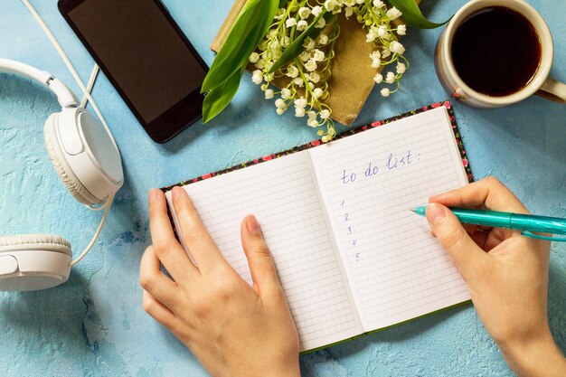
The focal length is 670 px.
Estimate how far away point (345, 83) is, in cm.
54.0
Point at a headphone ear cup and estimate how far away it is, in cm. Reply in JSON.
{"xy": [64, 165], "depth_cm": 48.5}
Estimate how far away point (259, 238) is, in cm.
53.1
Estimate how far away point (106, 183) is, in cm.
50.0
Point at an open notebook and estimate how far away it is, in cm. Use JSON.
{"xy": [346, 224], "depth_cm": 54.4}
